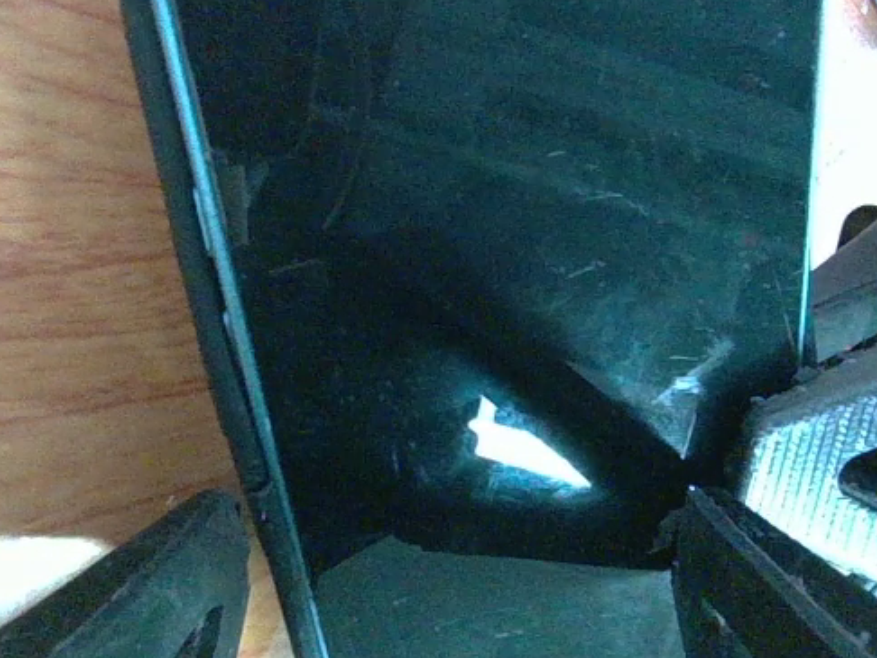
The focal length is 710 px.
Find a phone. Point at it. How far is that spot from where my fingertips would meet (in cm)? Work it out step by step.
Where the fingertips would meet: pixel (460, 532), depth ≈ 9.5 cm
Phone: pixel (482, 136), depth ≈ 8.2 cm
Forward = object depth − fingertip depth = 8.2 − 9.5 = -1.3 cm
Right of the fingertips ≈ 0.2 cm
Down from the fingertips ≈ -5.1 cm
Distance = √(forward² + right² + down²) = √((-1.3)² + 0.2² + (-5.1)²) = 5.3 cm
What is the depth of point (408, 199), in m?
0.082
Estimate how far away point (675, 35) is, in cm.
8.3
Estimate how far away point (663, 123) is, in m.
0.086
